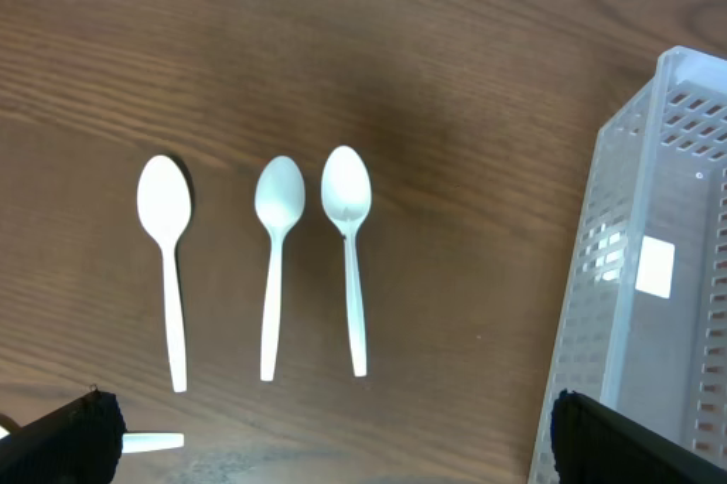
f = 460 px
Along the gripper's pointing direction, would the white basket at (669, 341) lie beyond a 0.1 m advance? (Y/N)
Y

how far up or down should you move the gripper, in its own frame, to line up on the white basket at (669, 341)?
Down 0.138 m

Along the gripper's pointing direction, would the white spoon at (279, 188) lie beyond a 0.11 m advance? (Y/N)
Y

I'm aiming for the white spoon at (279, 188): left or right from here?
Left

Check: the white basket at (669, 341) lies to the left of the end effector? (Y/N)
N

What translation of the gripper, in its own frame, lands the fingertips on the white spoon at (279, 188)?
Left 0.039 m, down 0.036 m, forward 0.263 m

